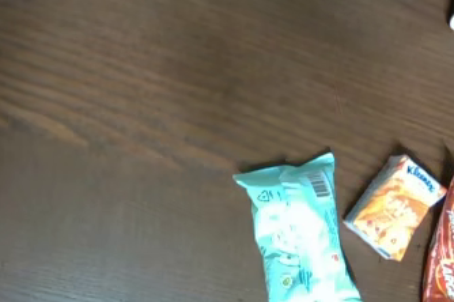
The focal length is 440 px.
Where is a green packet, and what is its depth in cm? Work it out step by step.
Location: (291, 191)
Opposite edges: (260, 250), (338, 232)
Apparent size = √((338 − 260)² + (250 − 232)²) = 80 px
Real size ≈ 6.3 cm
Depth = focal length × real size ÷ apparent size = 440 × 6.3 ÷ 80 = 34.6 cm
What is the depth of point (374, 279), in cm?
38.0
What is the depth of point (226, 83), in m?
0.366
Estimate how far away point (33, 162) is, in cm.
33.7
